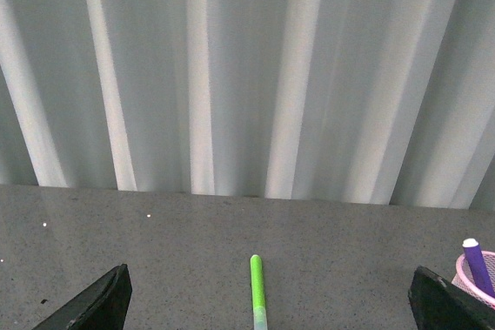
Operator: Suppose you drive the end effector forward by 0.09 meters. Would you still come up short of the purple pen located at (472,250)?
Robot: yep
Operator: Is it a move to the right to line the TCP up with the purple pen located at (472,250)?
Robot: yep
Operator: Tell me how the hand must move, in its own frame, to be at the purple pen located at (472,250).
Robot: right: 0.256 meters, down: 0.164 meters and forward: 0.231 meters
